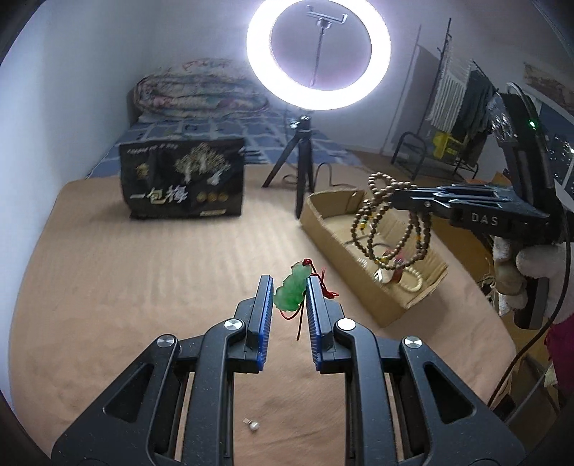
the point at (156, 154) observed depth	31.7 cm.
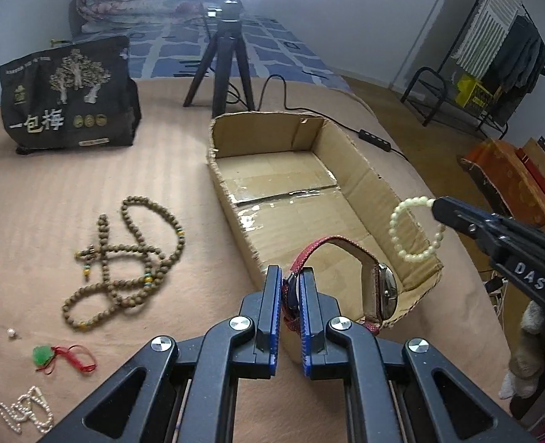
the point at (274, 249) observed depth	25.5 cm.
